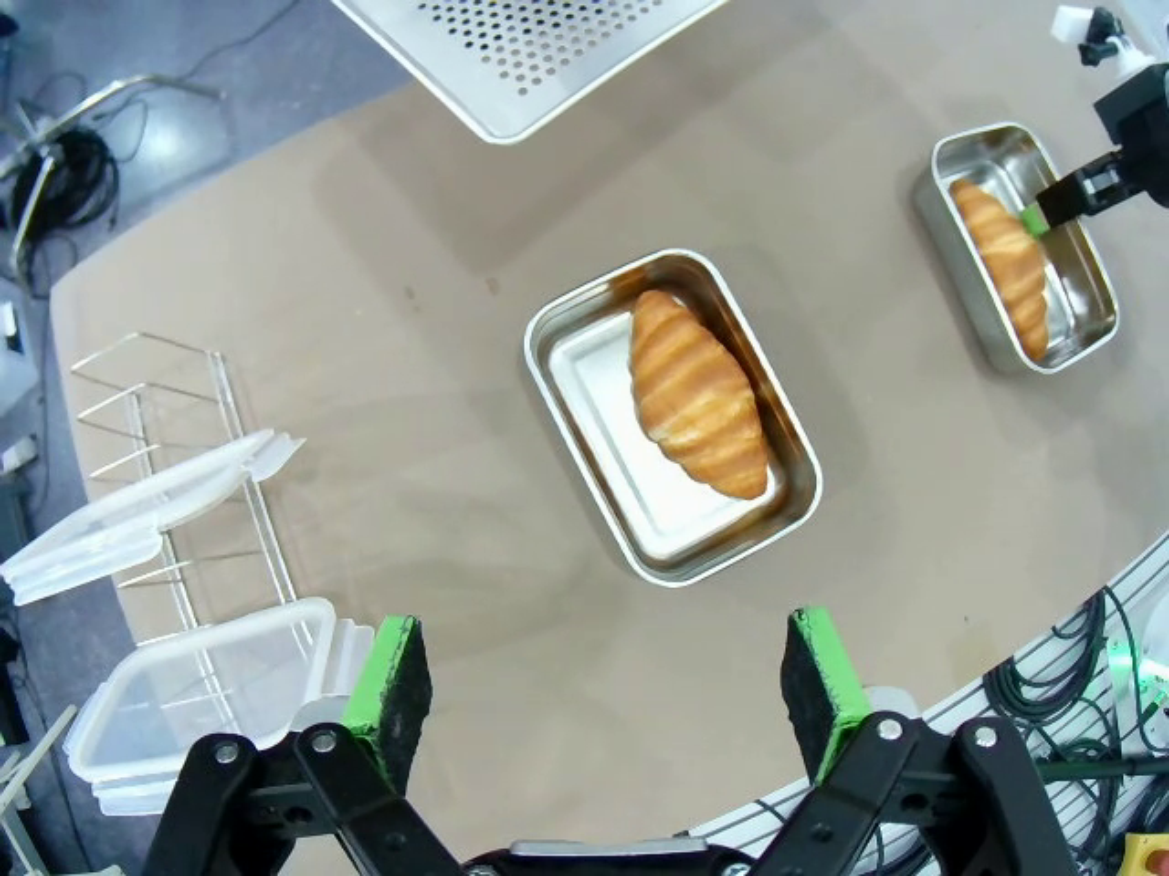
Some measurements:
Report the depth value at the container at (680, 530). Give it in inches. 16.8 in
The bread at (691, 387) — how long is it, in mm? 126 mm
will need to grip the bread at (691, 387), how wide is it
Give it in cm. 7.0 cm
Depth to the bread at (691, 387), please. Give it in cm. 39.0 cm
